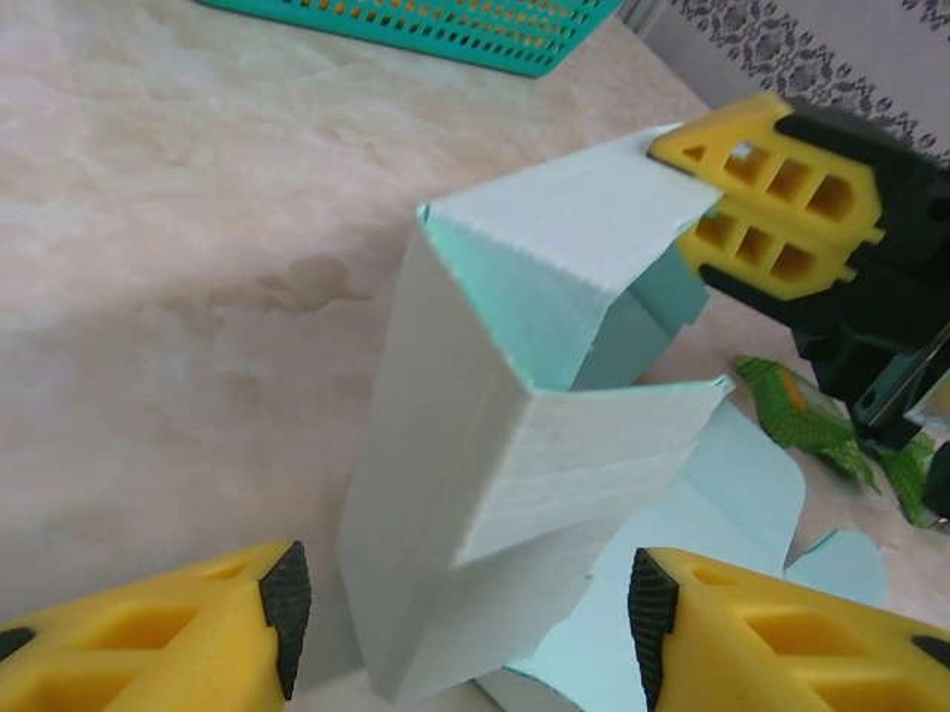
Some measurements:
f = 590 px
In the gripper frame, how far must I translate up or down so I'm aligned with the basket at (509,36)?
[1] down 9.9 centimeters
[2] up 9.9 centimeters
[2]
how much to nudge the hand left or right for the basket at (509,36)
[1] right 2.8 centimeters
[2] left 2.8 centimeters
[1]
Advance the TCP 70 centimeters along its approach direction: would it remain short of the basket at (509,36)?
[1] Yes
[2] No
[2]
